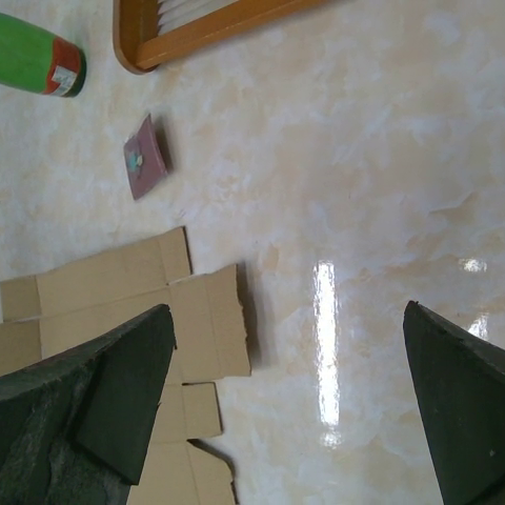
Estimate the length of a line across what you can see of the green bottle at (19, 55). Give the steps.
Physical span: about 6.5 cm
Endpoints: (10, 85), (30, 24)
Span in pixels = sqrt((30 - 10)^2 + (85 - 24)^2) = 64 px
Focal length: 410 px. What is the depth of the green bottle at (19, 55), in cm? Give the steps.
Depth = focal length * physical span / span in pixels = 410 * 6.5 / 64 = 41.6 cm
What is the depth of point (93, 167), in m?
0.46
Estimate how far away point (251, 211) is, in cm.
32.5
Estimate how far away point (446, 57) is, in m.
0.24
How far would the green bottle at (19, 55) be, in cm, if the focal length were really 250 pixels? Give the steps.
Depth = focal length * physical span / span in pixels = 250 * 6.5 / 64 = 25.4 cm
